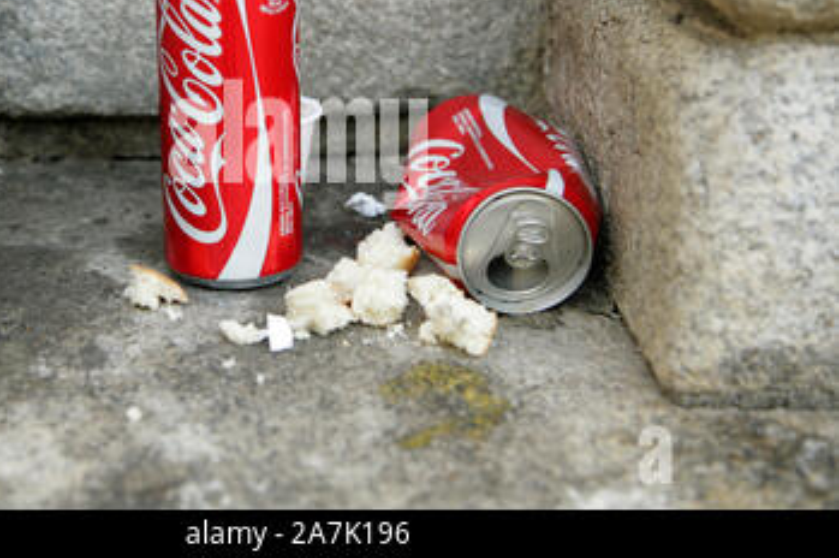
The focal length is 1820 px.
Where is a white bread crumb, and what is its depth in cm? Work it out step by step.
Pixel: (453, 316)
Opposite edges: (412, 280), (489, 347)
Size in the image = √((489 − 412)² + (347 − 280)²) = 102 px
Actual size ≈ 4.0 cm
Depth = focal length × actual size ÷ size in the image = 1820 × 4.0 ÷ 102 = 71.4 cm
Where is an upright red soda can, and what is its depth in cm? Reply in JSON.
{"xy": [229, 97], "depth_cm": 71.9}
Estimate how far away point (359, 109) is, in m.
0.870
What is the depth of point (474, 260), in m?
0.726
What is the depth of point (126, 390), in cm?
67.7
